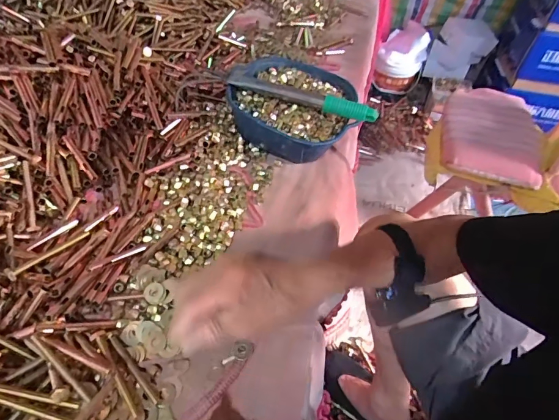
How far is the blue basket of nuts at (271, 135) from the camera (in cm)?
69.8
